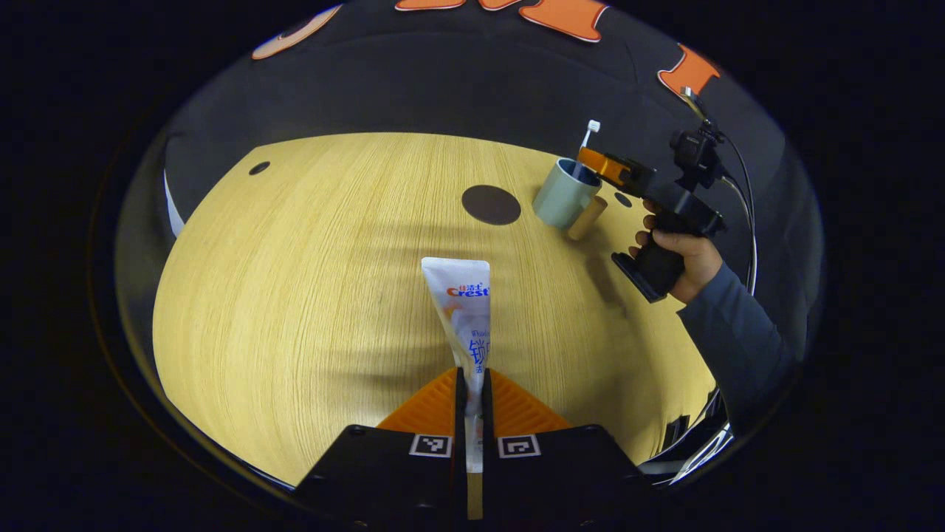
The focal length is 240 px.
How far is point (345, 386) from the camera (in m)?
0.163
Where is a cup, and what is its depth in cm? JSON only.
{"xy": [572, 198], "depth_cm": 26.9}
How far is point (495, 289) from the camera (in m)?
0.250
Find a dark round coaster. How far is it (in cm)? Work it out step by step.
Position in the image: (490, 204)
Edge pixels: (462, 195), (520, 214)
Size in the image = √((520 - 462)² + (214 - 195)²) = 61 px
Real size ≈ 8.6 cm
Depth = focal length × real size / size in the image = 240 × 8.6 / 61 = 33.8 cm
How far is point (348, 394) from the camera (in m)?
0.159
